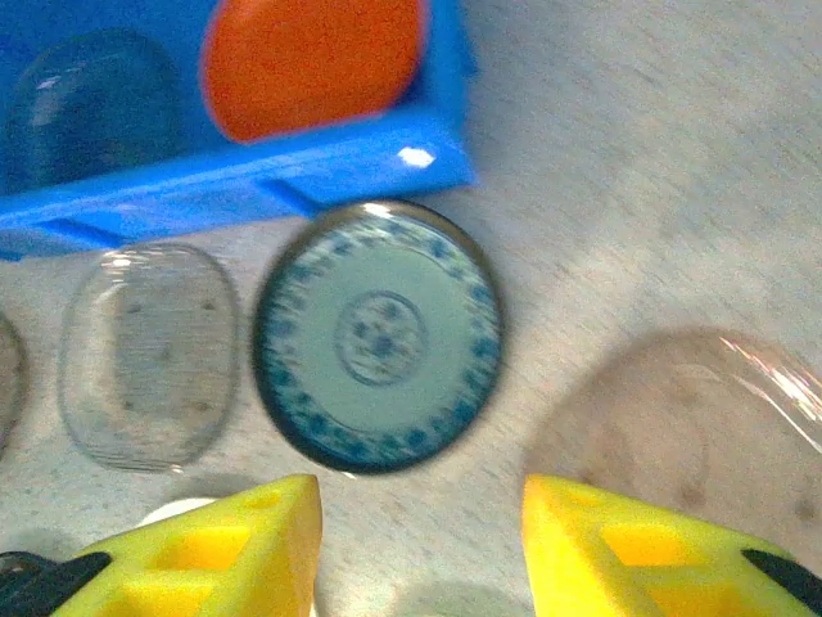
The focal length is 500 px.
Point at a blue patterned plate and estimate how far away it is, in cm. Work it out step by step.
Position in the image: (379, 337)
Endpoints: (378, 202), (378, 473)
Size in the image = 473 - 202 = 271 px
Real size ≈ 14.8 cm
Depth = focal length * real size / size in the image = 500 * 14.8 / 271 = 27.3 cm
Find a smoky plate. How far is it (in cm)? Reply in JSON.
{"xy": [681, 426], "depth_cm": 23.8}
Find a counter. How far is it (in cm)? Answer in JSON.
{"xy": [642, 154], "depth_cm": 25.8}
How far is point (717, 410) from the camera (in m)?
0.23
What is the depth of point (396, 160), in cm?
23.1
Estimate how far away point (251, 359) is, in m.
0.29
